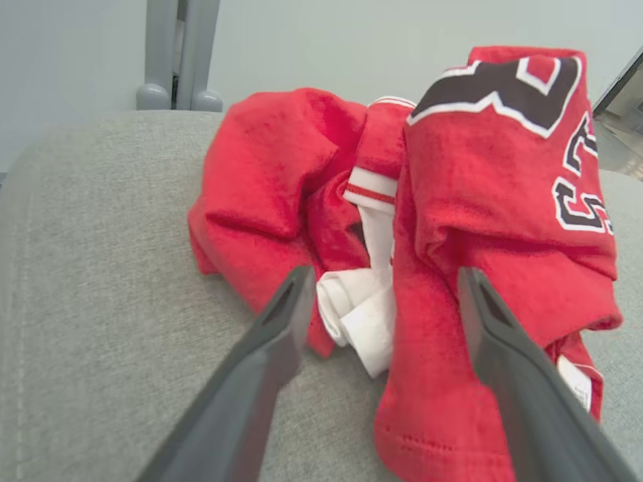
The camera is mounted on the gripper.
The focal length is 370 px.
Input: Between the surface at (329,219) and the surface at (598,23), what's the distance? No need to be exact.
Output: approx. 36 in
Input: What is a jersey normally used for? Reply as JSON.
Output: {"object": "jersey", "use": "worn on the upper body, often for sports"}
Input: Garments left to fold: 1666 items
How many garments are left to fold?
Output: 1666 items
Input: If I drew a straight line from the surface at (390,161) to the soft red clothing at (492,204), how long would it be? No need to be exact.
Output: approx. 2 in
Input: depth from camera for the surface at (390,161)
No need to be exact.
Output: approx. 6 in
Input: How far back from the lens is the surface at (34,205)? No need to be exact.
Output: approx. 9 in
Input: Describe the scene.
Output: Crumpled red fabric with white trim and black lettering lies on a grey textured surface. Two dark gripper fingers reach in from the bottom of the view. A pale grey panel and grey metal-like posts are visible behind.
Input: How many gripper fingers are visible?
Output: There are two gripper fingers visible.
